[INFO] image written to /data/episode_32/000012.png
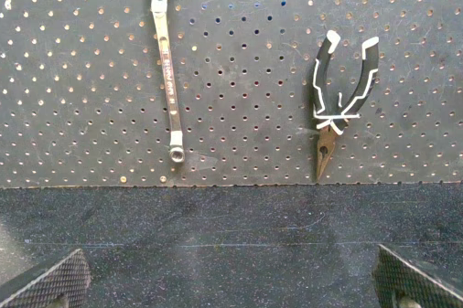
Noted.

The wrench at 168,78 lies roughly 249 mm from the fingertips.
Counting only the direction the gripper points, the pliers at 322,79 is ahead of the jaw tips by 235 mm.
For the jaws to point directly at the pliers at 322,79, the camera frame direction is up.
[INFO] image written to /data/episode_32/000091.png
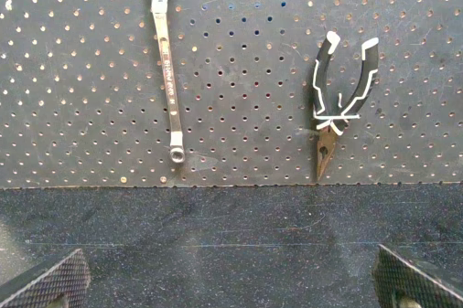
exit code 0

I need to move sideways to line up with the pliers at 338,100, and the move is 111 mm right.
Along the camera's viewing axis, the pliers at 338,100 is 326 mm out.
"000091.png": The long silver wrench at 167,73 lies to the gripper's left.
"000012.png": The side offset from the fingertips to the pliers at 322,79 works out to 85 mm right.
